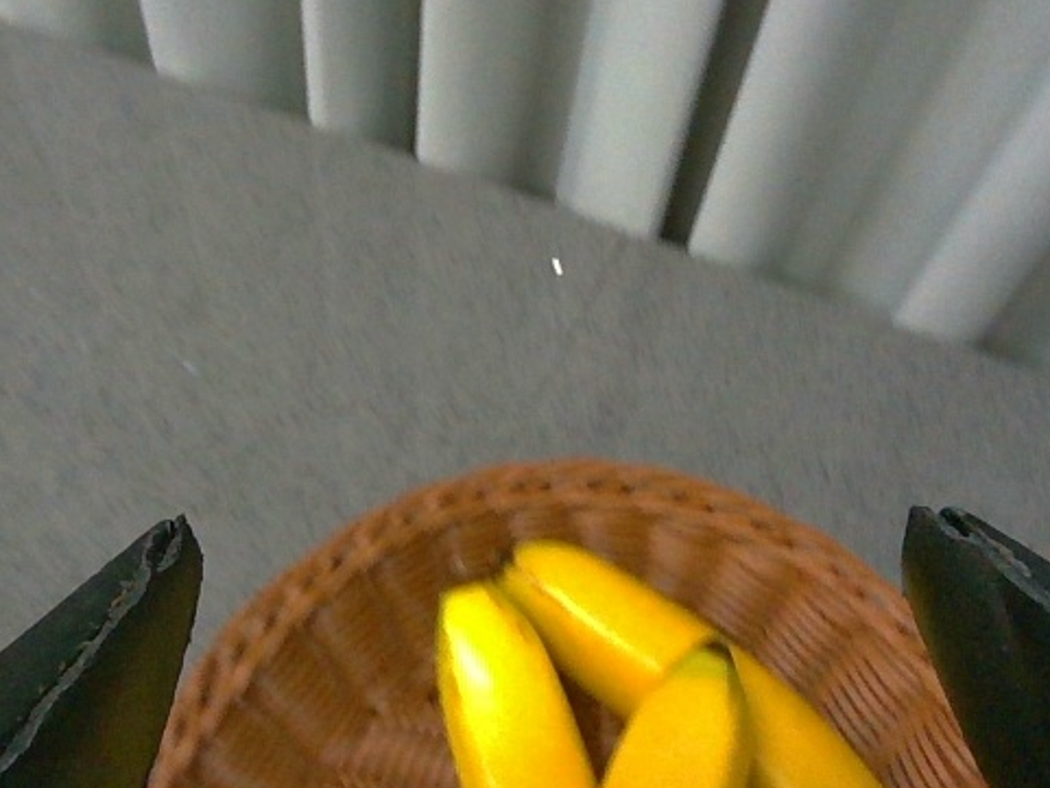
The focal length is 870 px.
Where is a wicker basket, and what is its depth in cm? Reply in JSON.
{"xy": [306, 738], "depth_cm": 27.6}
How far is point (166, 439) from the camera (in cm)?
38.0
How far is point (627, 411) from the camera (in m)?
0.403
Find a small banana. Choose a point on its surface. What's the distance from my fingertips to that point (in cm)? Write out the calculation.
Where the fingertips would meet: pixel (523, 535), depth ≈ 10.0 cm
Small banana: pixel (514, 738), depth ≈ 25.0 cm
Forward = object depth - fingertip depth = 25.0 - 10.0 = 15.0 cm
Right of the fingertips ≈ 0.9 cm
Down from the fingertips ≈ 9.3 cm
Total distance = √(forward² + right² + down²) = √(15.0² + 0.9² + 9.3²) = 17.7 cm
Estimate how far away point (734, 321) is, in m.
0.451
